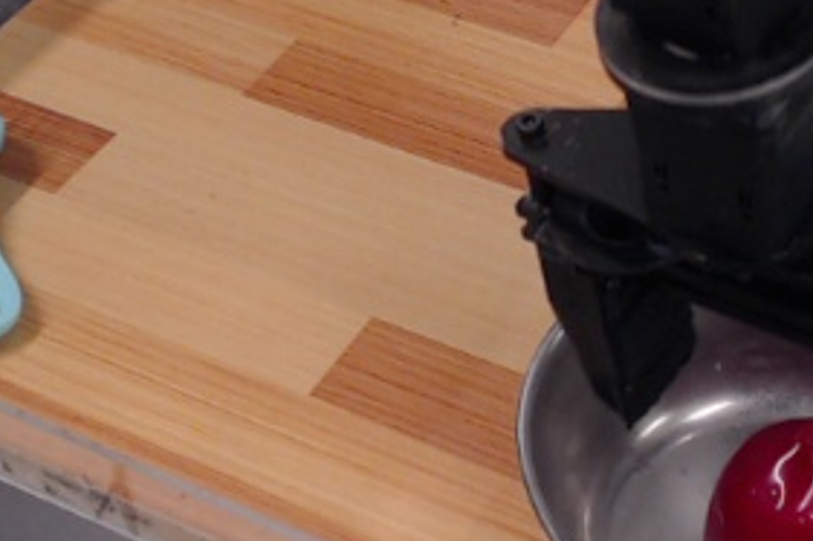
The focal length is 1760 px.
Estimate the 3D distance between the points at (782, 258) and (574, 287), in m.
0.051
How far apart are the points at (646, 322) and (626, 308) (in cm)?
1.1
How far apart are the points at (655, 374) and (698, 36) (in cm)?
11.4
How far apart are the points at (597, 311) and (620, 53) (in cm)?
7.5
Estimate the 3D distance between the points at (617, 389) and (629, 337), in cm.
1.4
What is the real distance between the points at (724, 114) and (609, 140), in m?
0.061
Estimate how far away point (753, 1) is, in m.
0.258
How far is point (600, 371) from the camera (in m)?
0.354
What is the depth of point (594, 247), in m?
0.332
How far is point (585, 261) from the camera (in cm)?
33.1
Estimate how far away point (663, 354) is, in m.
0.365
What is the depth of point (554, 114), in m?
0.334
